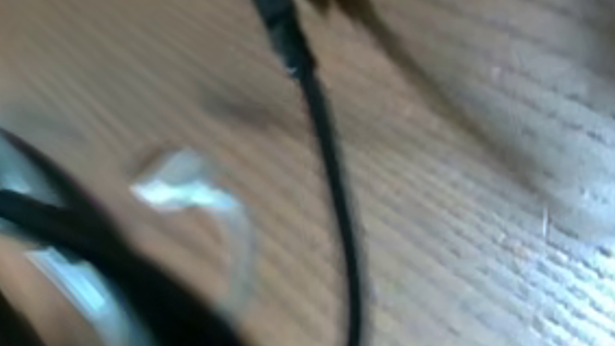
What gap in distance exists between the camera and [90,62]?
0.780 ft

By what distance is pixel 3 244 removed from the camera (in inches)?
17.12

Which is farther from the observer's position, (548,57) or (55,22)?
(55,22)

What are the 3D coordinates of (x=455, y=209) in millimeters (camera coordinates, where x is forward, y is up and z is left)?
(140, -7, -28)

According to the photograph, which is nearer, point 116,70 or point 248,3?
point 248,3

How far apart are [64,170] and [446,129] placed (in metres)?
0.205

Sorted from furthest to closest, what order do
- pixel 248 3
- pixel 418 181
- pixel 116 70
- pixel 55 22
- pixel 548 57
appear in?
pixel 55 22, pixel 116 70, pixel 248 3, pixel 418 181, pixel 548 57

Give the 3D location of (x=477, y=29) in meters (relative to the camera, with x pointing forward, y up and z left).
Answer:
(0.123, 0.024, -0.028)

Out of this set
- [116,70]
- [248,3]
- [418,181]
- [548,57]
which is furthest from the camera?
[116,70]

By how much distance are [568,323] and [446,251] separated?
0.026 metres

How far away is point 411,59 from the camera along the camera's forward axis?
135mm

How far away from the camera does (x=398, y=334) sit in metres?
0.165

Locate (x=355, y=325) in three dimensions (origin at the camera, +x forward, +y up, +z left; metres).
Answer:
(0.173, -0.037, -0.011)

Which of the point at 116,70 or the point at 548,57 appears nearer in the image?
the point at 548,57

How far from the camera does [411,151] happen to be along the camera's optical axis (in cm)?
14.3

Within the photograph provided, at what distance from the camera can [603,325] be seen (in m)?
0.125

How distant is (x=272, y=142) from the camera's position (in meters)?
0.176

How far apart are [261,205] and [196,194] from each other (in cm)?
3.2

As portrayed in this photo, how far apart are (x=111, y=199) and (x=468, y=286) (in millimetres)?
161

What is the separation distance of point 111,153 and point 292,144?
0.343 feet

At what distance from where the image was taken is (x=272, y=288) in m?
0.198

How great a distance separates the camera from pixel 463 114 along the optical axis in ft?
0.429

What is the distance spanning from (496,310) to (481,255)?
1.1cm
